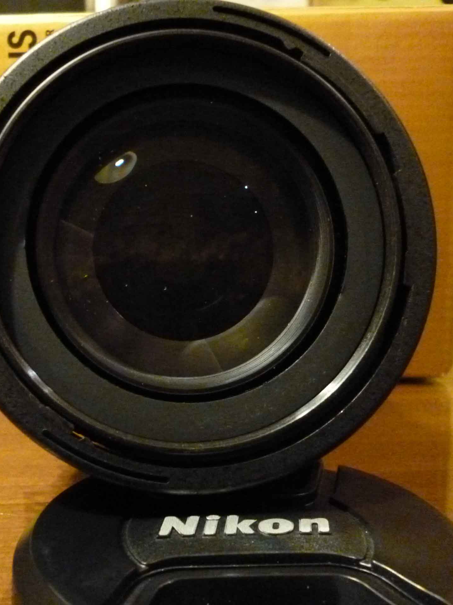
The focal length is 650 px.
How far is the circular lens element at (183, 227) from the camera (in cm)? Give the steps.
Edges: (34, 244), (334, 244)
Actual size ≈ 5.5 cm
Apparent size = 334 - 34 = 300 px
Distance from the camera = focal length * actual size / apparent size = 650 * 5.5 / 300 = 11.9 cm
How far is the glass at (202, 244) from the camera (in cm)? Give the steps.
Edges: (33, 244), (336, 244)
Actual size ≈ 5.5 cm
Apparent size = 336 - 33 = 303 px
Distance from the camera = focal length * actual size / apparent size = 650 * 5.5 / 303 = 11.8 cm
